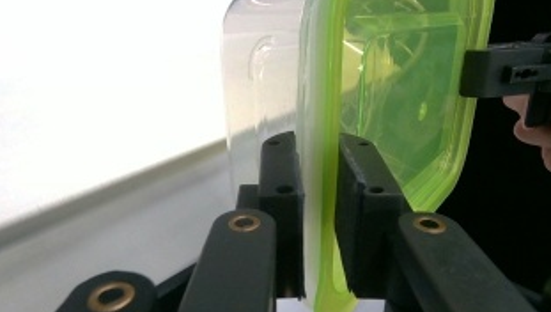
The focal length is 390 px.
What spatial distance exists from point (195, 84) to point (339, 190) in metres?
0.440

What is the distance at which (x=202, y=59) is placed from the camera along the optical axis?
21.49 inches

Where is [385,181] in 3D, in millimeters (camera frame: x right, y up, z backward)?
(24, -6, -84)

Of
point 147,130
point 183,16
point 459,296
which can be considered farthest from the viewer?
point 183,16

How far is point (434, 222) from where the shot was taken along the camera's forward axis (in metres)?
0.075

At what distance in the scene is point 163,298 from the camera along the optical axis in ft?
0.210

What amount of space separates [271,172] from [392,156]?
129 millimetres

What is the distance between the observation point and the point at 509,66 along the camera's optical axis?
0.186 meters

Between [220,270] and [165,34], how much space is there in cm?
52.0

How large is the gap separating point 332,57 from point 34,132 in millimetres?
356

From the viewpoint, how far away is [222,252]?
65 mm

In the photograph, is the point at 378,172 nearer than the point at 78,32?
Yes

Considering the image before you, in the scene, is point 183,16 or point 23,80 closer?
point 23,80

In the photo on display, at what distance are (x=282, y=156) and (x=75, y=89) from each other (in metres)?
0.385

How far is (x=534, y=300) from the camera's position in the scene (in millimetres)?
59

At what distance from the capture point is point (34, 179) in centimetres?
33.6

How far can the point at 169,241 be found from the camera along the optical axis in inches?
13.99

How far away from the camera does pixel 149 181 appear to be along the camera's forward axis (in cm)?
38.7

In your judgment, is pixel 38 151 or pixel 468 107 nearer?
pixel 468 107

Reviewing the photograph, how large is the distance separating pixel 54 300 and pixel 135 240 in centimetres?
7.8

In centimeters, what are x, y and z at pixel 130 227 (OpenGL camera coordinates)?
(-13.0, -6.5, -34.7)

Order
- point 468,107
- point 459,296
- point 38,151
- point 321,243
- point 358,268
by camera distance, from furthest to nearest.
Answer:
point 38,151 > point 468,107 > point 321,243 > point 358,268 > point 459,296

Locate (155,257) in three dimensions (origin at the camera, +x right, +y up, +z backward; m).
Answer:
(-0.107, -0.091, -0.340)
